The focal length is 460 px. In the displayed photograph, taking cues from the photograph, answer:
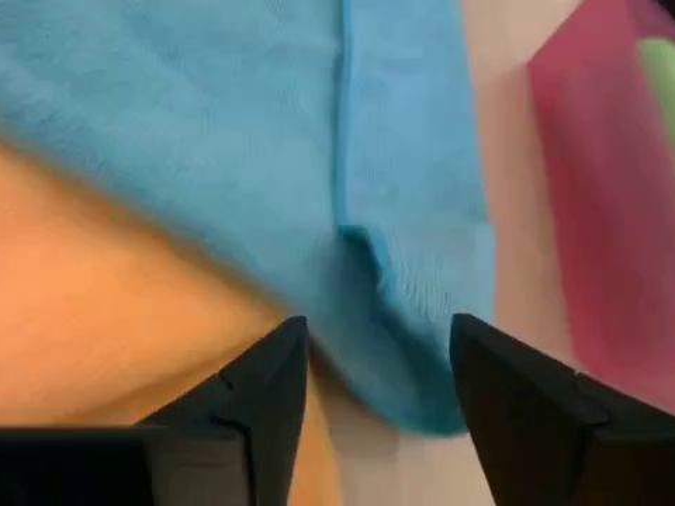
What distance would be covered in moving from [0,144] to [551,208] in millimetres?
259

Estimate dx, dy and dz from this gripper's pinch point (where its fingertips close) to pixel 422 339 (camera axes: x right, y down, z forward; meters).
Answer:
(0.017, 0.008, 0.037)

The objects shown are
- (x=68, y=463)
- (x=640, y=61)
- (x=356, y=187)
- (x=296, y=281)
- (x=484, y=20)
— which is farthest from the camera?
(x=484, y=20)

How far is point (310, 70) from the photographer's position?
7.83 inches

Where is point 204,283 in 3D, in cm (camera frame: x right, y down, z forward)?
(-3.5, 0.8, 12.1)

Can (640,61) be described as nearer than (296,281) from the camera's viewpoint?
No

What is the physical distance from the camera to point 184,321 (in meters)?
0.11

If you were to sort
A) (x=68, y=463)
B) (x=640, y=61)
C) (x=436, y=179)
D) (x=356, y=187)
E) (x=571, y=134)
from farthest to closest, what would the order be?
(x=571, y=134) → (x=640, y=61) → (x=436, y=179) → (x=356, y=187) → (x=68, y=463)

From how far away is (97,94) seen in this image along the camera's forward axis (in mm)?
134

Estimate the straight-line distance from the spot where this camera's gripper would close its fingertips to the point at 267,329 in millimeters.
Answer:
33

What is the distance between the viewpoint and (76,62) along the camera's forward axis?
135mm

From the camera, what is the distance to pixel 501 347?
0.09 metres

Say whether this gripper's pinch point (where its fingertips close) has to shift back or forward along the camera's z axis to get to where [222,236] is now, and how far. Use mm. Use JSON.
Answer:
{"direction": "forward", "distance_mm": 20}

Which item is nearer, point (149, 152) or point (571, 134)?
point (149, 152)

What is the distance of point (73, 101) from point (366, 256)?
10.0cm

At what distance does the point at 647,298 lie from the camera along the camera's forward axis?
0.653 feet

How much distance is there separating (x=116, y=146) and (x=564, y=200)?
9.16 inches

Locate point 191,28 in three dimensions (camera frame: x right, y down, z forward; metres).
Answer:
(-0.055, -0.085, 0.171)

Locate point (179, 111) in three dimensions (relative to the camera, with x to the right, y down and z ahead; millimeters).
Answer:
(-53, -47, 151)

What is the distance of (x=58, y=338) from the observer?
0.10m

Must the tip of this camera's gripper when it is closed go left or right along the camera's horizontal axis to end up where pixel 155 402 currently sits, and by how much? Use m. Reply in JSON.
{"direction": "left", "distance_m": 0.052}

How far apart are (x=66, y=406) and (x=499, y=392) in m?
0.09

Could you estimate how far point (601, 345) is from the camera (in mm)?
213

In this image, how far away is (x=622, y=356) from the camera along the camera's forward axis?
203 mm

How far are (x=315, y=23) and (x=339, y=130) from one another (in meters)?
0.07

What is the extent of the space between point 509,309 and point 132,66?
0.18 m

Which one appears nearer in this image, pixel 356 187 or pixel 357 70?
pixel 356 187
